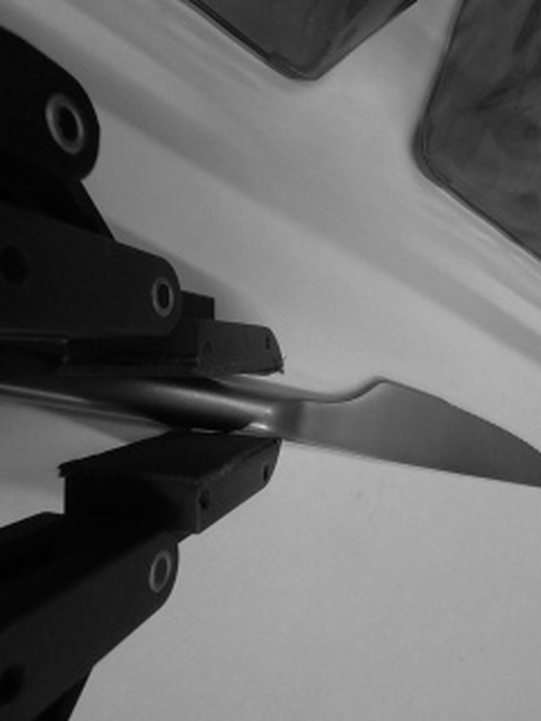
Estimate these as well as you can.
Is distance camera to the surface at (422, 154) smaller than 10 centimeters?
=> no
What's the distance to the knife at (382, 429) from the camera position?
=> 13.4 centimeters
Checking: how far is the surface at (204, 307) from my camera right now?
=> 8.7 centimeters
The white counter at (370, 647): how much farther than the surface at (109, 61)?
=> 3.8 centimeters
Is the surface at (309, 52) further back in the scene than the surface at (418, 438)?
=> no
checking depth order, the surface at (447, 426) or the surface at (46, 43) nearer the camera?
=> the surface at (46, 43)
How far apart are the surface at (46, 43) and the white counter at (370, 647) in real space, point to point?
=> 16.7 centimeters
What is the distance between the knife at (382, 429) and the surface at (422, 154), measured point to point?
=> 7.6 centimeters
